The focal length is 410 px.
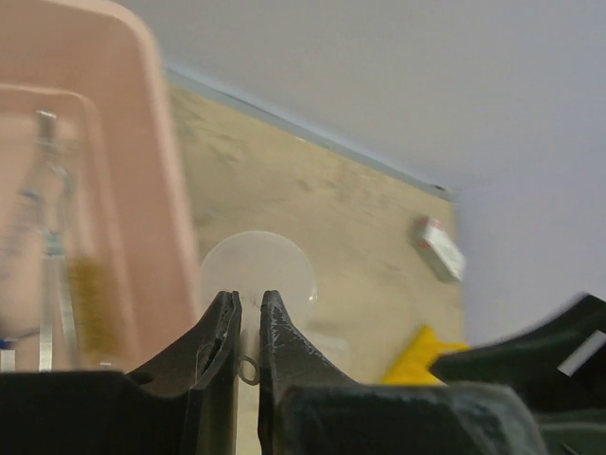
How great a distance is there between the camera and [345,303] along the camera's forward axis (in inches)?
22.52

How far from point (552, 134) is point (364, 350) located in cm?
43.9

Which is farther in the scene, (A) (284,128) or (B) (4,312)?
(A) (284,128)

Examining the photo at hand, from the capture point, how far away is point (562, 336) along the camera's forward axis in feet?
0.804

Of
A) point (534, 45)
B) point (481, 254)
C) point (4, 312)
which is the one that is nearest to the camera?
point (4, 312)

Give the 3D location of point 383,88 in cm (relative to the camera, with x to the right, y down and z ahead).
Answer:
(10.1, -17.4, 52.0)

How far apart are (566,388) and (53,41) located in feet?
1.285

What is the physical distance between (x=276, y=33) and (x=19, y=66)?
242mm

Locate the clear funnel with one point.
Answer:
[257, 270]

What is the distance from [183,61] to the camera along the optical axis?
1.499ft

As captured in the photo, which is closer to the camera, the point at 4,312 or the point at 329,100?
the point at 4,312

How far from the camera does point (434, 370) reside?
247 mm

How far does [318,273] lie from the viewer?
1.804ft

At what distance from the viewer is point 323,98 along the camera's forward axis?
53.7 cm

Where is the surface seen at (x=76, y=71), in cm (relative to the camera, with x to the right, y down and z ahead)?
(-17.9, -12.3, 30.7)

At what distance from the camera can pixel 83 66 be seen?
11.90 inches

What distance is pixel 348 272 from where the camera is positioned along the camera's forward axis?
59.0 cm

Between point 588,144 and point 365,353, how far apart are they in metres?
0.496
